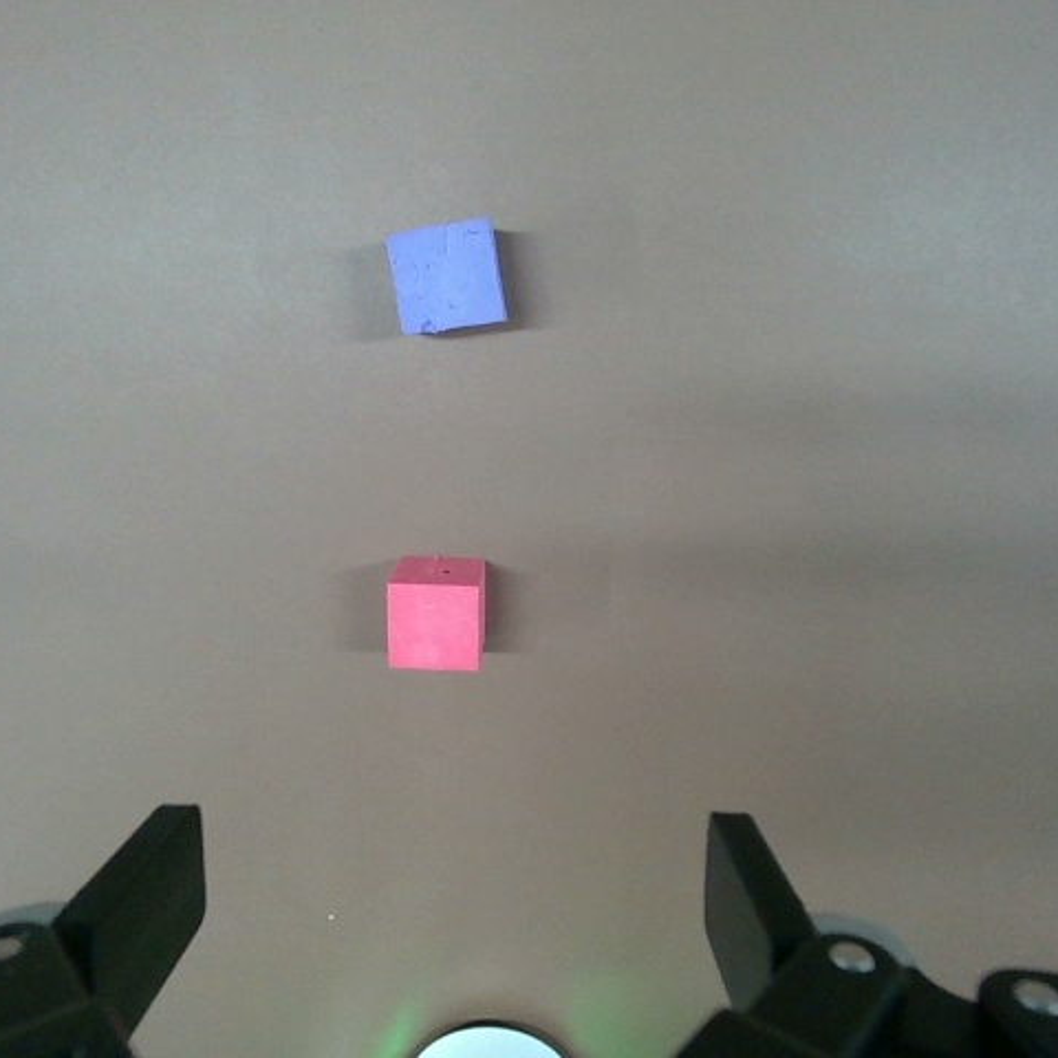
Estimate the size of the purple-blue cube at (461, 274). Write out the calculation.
Physical size: about 6.2 cm
Endpoints: (395, 285), (499, 268)
Size in the image = sqrt((499 - 395)^2 + (285 - 268)^2) = 105 px
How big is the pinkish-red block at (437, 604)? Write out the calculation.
Physical size: about 7.8 cm
Endpoints: (437, 556), (437, 668)
Size in the image = 668 - 556 = 112 px
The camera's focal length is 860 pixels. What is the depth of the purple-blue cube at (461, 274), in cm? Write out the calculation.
Distance from the camera = focal length * physical size / size in the image = 860 * 6.2 / 105 = 50.8 cm
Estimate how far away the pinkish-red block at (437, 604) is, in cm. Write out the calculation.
Distance from the camera = focal length * physical size / size in the image = 860 * 7.8 / 112 = 59.9 cm
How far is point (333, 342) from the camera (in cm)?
57.0
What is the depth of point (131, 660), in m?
0.631
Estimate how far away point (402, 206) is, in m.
0.547
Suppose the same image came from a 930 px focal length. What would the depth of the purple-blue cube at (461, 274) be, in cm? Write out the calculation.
Distance from the camera = focal length * physical size / size in the image = 930 * 6.2 / 105 = 54.9 cm
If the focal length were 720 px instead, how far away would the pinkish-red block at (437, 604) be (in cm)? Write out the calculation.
Distance from the camera = focal length * physical size / size in the image = 720 * 7.8 / 112 = 50.1 cm
